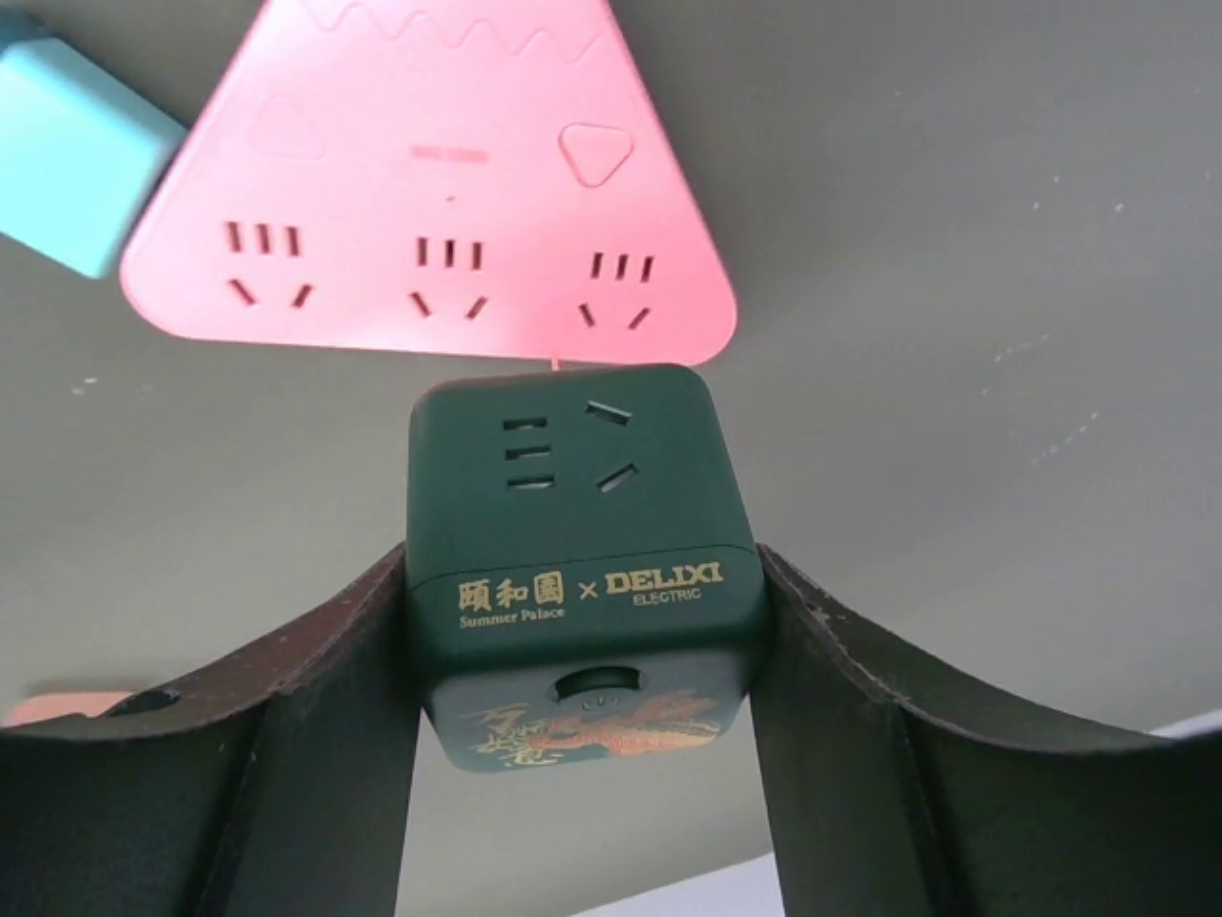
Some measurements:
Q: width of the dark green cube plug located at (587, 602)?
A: 5.5 cm.
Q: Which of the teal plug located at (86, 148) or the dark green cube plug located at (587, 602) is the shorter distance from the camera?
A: The dark green cube plug.
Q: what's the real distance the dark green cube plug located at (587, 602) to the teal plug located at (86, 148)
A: 15.2 cm.
